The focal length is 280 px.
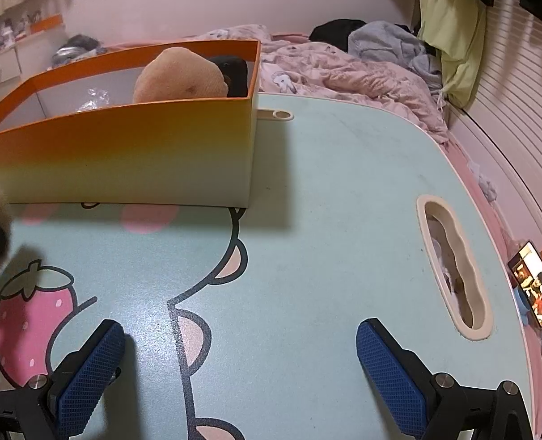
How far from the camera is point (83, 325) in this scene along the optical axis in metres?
0.105

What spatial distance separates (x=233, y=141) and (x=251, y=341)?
0.094 m

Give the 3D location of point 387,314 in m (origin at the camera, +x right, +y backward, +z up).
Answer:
(0.062, -0.129, -0.048)

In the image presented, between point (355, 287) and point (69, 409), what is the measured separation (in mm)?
139

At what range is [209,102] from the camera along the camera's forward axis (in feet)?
0.362

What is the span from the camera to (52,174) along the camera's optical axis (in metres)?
0.132

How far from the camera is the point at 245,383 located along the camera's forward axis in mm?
101

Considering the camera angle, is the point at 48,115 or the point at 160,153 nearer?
the point at 160,153

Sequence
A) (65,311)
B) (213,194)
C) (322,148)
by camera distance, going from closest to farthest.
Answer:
(65,311) → (213,194) → (322,148)

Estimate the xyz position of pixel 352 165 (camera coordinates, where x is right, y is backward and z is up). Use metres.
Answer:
(0.064, -0.206, 0.043)

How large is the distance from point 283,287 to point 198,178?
0.244 ft

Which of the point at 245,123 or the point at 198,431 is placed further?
the point at 245,123

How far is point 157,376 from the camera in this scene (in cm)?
9.7

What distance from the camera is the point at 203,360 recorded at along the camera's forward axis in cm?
10.5

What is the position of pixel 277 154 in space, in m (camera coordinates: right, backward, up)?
(0.006, -0.205, 0.050)

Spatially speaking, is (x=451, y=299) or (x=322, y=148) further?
(x=322, y=148)

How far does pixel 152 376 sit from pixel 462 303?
0.613 feet

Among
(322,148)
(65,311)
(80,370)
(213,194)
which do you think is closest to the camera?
(80,370)

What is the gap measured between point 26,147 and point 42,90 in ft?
0.421

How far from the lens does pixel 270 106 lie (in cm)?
26.1

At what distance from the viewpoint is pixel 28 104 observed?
0.169 meters

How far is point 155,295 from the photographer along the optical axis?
0.403ft

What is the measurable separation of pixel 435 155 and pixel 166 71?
254 mm
